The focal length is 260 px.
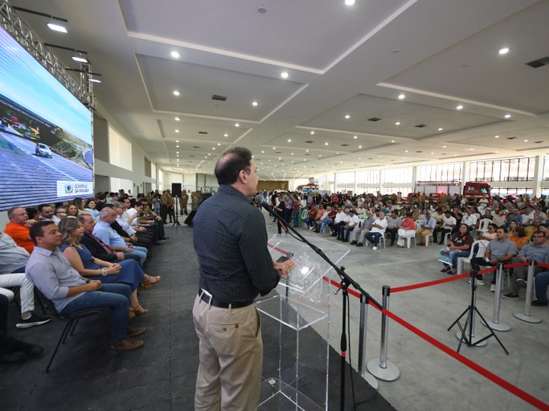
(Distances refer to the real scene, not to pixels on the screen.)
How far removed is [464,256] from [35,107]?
7.53 m

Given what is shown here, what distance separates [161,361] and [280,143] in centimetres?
1381

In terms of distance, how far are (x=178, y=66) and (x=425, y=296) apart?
6.41m

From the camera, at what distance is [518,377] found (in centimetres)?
221

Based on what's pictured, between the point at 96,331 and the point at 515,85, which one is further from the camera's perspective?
the point at 515,85

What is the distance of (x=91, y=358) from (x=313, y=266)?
2.18 m

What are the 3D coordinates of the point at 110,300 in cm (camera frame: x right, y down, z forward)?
(-146, 85, 243)

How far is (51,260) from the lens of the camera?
2.29 meters

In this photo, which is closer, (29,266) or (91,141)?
(29,266)

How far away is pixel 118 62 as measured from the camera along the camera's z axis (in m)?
5.30

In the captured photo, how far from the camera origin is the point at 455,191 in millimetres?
19967

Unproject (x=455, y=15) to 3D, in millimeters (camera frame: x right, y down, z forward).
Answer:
(2490, -2609, 3486)

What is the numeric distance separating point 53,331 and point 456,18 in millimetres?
6292

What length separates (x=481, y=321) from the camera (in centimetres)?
312

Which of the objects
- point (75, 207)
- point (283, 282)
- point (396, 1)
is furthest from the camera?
point (75, 207)

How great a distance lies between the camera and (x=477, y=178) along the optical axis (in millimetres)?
23968

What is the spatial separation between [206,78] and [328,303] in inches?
243

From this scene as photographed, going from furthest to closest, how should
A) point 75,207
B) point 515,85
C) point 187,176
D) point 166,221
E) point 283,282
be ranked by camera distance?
point 187,176 → point 166,221 → point 515,85 → point 75,207 → point 283,282

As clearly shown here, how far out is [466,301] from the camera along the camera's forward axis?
12.1 ft

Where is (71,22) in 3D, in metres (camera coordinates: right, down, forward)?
(-2.99, -2.71, 4.05)

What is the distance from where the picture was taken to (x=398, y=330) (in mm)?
3003

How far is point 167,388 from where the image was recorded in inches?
81.5

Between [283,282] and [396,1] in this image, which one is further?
[396,1]
